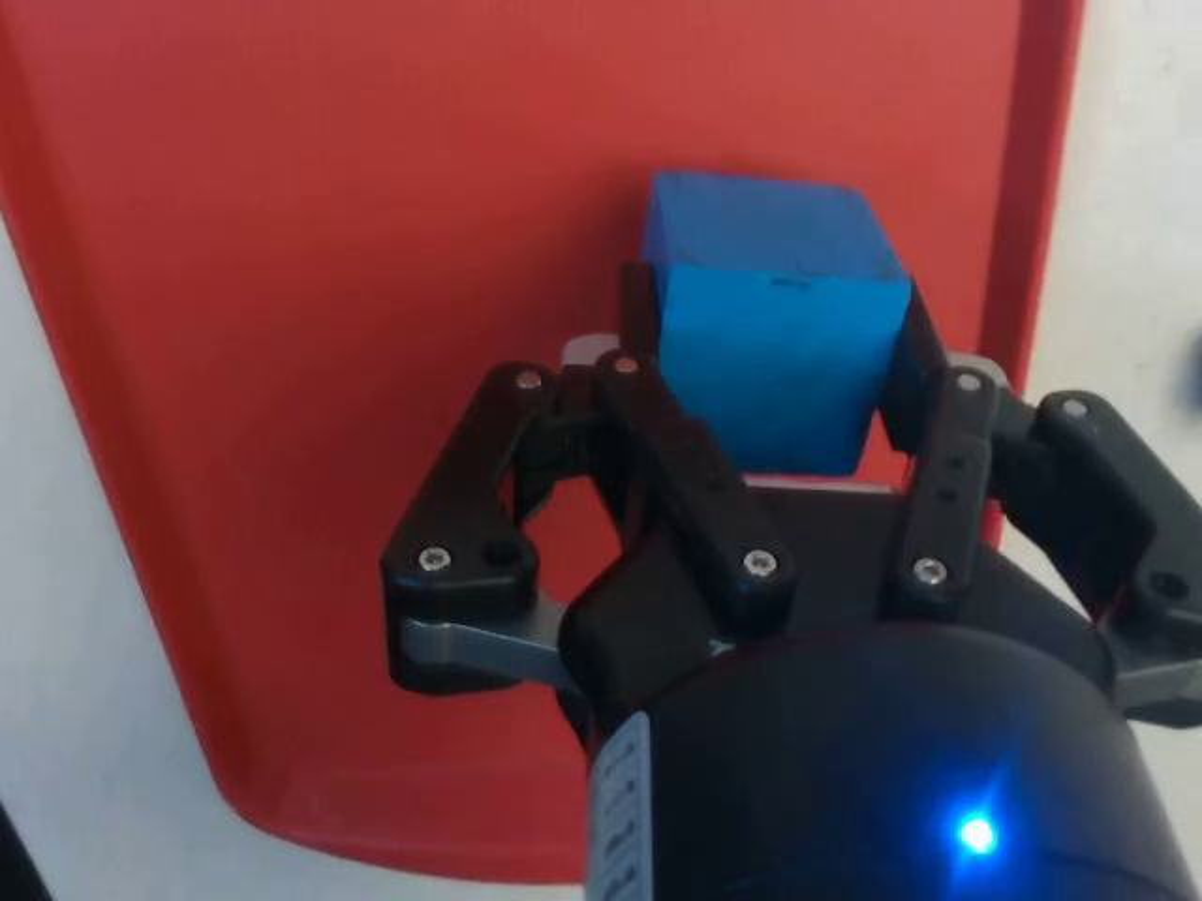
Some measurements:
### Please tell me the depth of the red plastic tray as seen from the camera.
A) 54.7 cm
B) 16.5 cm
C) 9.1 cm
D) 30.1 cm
D)

